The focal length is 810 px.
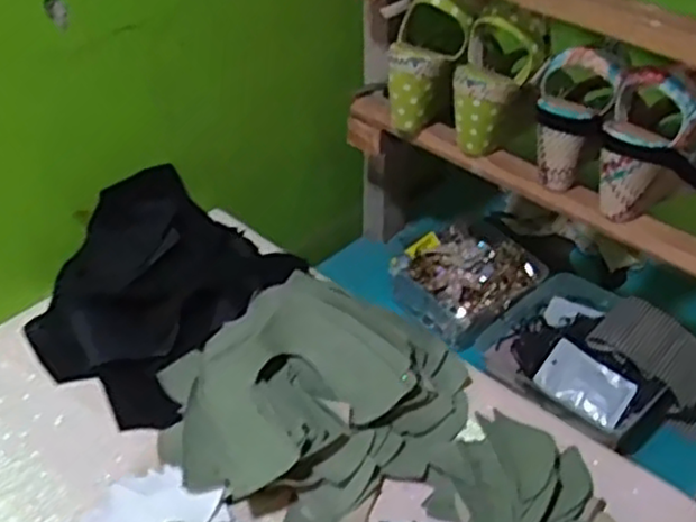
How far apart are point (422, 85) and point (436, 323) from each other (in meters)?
0.29

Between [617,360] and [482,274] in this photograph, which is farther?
[482,274]

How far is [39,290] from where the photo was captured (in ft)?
2.69

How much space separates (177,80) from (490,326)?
43.9 cm

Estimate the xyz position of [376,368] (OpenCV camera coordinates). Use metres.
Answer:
(0.025, 0.094, 0.698)

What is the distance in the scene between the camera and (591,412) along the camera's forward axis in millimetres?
817

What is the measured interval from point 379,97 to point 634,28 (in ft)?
1.15

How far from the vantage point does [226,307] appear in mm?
798

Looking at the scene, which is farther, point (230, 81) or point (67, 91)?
point (230, 81)

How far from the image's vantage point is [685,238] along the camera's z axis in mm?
726

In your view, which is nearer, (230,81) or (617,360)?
(617,360)

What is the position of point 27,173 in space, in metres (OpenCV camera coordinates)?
(-0.289, -0.078, 0.777)

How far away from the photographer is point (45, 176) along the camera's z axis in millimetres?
791

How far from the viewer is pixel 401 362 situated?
0.70 meters

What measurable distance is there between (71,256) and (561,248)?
0.66 m

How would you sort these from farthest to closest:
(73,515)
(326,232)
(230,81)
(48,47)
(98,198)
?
(326,232) > (230,81) > (98,198) > (48,47) > (73,515)

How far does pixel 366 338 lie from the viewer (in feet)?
2.32

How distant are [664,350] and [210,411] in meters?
0.52

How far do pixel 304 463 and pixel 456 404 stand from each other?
0.15 metres

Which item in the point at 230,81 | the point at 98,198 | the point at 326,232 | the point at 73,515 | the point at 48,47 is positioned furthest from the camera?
the point at 326,232

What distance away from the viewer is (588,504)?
62.8 cm

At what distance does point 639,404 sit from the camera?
2.746ft

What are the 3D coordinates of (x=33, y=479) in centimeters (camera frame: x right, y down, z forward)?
(-25.8, 18.2, 68.7)
